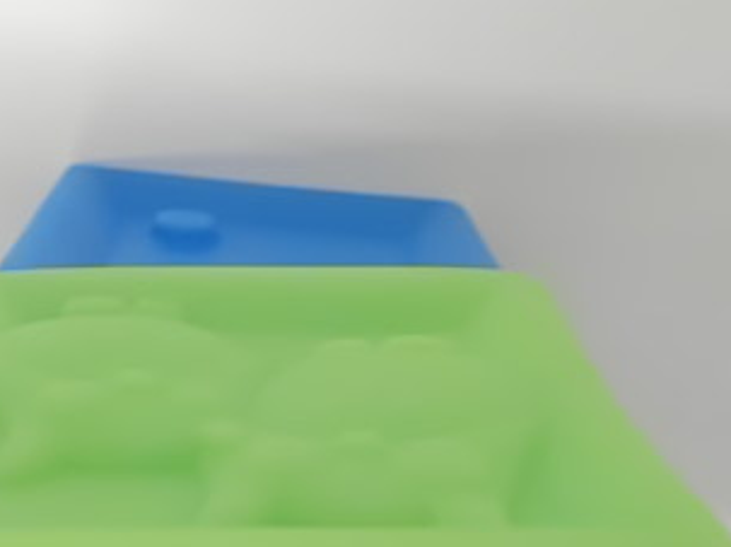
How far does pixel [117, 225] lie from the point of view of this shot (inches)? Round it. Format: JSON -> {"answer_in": 6}
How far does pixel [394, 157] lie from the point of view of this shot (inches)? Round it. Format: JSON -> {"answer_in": 6}
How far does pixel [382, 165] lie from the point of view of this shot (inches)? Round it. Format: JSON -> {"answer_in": 6}
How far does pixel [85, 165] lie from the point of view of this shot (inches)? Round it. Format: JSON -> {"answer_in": 6}
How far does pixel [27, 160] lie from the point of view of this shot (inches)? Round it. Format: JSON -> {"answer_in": 6}
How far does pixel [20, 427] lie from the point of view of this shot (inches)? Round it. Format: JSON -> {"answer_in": 3}
